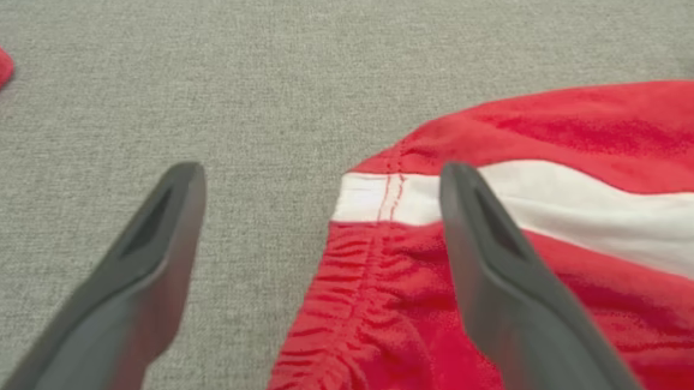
Quick one: depth of point [470, 138]? [inches] Tell me briefly.
Answer: About 6.5 in from the camera.
How distant is point [329, 385] from point [301, 73]? [inches] Tell me briefly.
Answer: Around 6.8 in, point to point.
Guess how far point [495, 52] is from the lens. [inches] Tell me briefly.
Answer: Approximately 11.1 in.
Which object has the greater depth, point [329, 385] or point [301, 73]? Tell me briefly.
Answer: Point [301, 73].
Depth of point [624, 179] from the viewer? [inches] Tell me briefly.
Answer: Its depth is about 6.3 in.
Is it more than 30 in from the camera to point [395, 28]? Yes or no?
Answer: No.
Please report the distance between the lens and point [52, 277]. [inches] Tell me briefly.
Answer: Estimated at 7.2 in.
Could you work out the distance between point [52, 277] and point [470, 138]? [inches] Tell me briefly.
Answer: roughly 5.4 in
